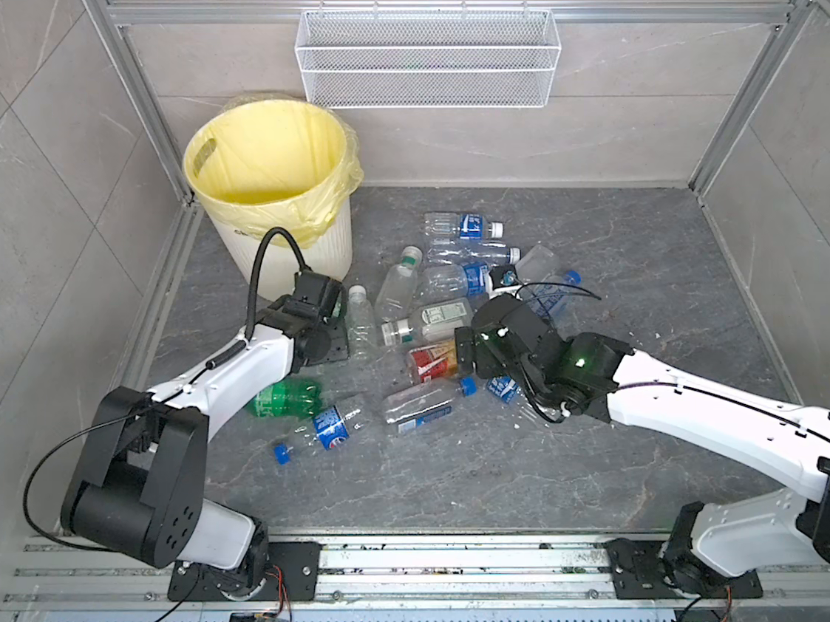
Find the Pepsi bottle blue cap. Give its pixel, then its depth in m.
(330, 427), 0.827 m
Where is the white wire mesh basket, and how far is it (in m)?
(337, 53), 0.985 m
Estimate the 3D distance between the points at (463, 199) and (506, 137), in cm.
16.8
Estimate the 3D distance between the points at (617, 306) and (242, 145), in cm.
76.1
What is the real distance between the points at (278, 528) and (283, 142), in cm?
63.0
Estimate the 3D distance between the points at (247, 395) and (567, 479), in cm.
53.2
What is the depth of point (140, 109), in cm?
106.5
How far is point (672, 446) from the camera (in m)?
0.864
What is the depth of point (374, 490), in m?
0.822
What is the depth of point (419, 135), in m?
1.160
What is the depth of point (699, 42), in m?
1.001
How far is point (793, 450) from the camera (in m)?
0.439
